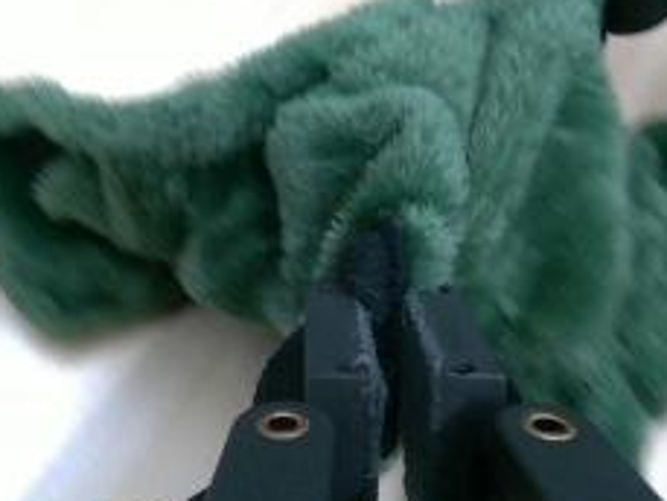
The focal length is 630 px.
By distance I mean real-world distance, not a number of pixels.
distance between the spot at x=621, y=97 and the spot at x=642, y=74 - 2.4 centimetres
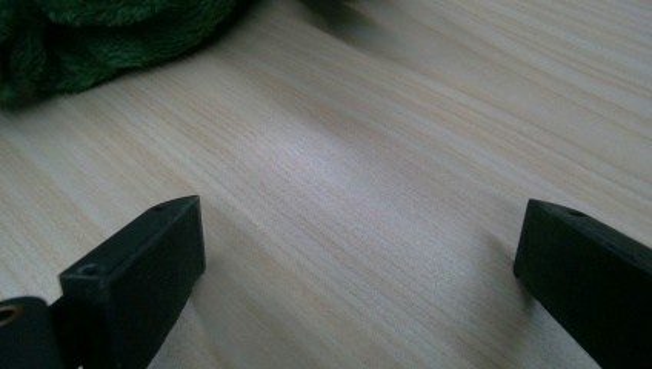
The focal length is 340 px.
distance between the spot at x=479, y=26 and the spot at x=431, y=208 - 9.4 centimetres
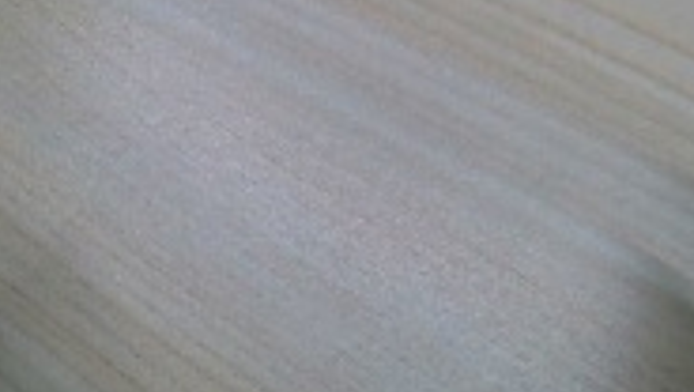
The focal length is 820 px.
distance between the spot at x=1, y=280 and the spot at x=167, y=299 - 2.1 centimetres
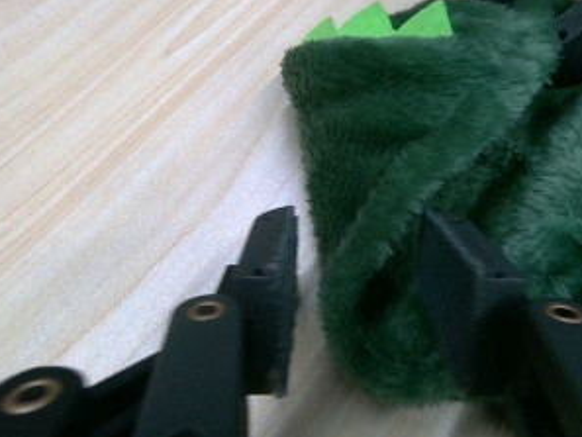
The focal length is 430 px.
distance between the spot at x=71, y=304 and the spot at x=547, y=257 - 12.1 centimetres
